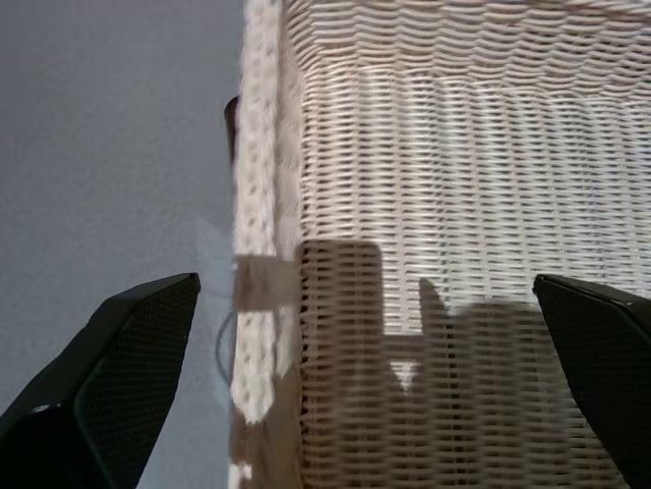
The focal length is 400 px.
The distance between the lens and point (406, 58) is 22.9 cm.
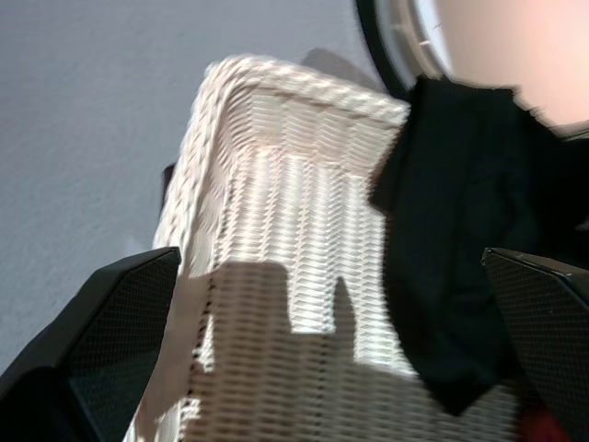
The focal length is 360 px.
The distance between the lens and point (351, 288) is 25.0 cm.
